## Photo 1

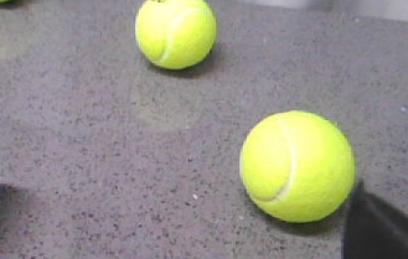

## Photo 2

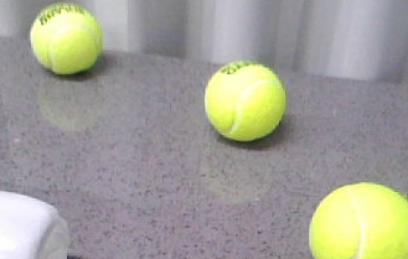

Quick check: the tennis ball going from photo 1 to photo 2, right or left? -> right
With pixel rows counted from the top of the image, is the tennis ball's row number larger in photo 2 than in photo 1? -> yes
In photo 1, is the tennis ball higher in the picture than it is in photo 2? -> yes
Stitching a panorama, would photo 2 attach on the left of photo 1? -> yes
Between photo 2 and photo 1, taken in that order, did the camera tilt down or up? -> down
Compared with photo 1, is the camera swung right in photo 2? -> no
